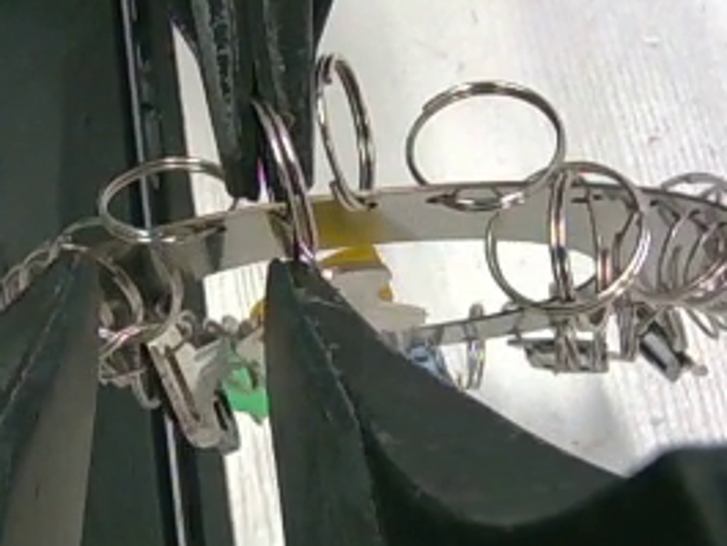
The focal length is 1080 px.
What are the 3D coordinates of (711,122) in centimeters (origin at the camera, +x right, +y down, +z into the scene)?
(12.2, -5.4, 40.0)

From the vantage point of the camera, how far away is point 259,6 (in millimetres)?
146

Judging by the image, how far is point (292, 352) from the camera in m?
0.12

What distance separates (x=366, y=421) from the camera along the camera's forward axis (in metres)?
0.09

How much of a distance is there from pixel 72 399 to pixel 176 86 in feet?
1.11

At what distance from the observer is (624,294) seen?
0.593ft

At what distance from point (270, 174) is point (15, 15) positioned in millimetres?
352

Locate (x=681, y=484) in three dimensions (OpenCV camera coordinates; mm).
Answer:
(10, 6, 36)

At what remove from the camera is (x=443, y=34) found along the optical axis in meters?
0.43

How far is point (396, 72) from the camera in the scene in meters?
0.43

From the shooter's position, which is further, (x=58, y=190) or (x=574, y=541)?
(x=58, y=190)

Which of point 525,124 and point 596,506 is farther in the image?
point 525,124

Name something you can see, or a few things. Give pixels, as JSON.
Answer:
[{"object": "keyring", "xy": [536, 209]}]

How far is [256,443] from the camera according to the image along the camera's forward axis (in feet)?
1.31

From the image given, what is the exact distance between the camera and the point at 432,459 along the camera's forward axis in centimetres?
8.1

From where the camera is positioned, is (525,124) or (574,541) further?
(525,124)

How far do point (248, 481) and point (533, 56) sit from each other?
19.1 cm

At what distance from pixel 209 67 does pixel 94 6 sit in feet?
1.10
